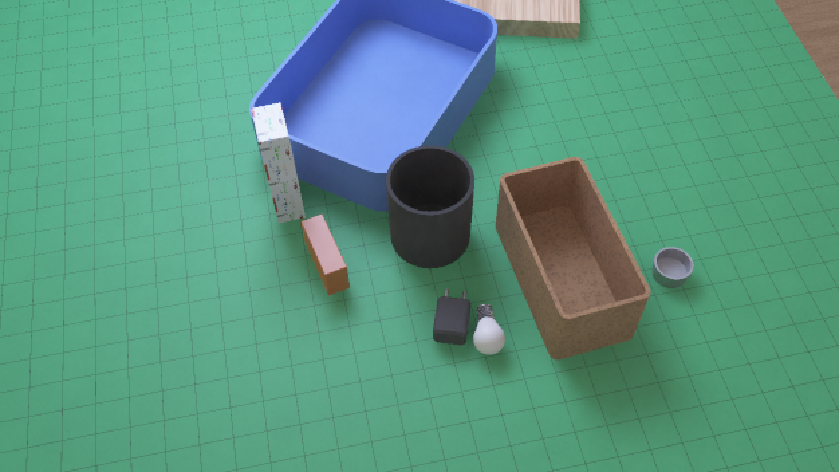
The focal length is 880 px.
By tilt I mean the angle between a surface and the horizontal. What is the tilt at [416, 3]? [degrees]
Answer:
90
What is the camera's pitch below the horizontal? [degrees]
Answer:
55
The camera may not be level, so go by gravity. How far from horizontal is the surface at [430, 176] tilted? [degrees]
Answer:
90
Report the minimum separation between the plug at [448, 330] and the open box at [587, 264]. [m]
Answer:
0.061
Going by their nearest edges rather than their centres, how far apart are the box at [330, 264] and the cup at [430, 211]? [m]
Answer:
0.063
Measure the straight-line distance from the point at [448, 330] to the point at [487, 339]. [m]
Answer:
0.041
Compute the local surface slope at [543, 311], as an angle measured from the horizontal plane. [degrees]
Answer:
90
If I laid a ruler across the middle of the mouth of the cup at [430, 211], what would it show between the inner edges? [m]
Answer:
0.084
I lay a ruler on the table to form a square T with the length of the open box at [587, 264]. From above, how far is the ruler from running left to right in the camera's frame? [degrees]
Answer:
16
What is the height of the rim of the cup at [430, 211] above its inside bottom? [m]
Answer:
0.098
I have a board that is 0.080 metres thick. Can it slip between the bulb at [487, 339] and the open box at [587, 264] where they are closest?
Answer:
no
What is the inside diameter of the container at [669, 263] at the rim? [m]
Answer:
0.037
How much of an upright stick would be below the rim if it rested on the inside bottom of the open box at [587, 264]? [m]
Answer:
0.082
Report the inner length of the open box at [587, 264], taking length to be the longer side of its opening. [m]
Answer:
0.177
